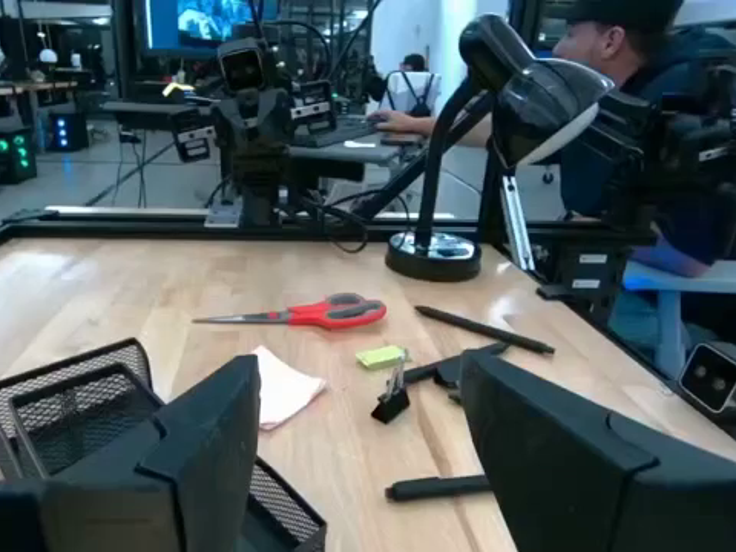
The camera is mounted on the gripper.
Question: Which way does the red-handled scissors at (345, 312) slide in the picture if it's pulled toward the black pen at (492, 331), right or left?
Answer: Right

Question: If you covered the left half of this photo with your hand, would most of the black pen at (492, 331) still be visible?
Answer: Yes

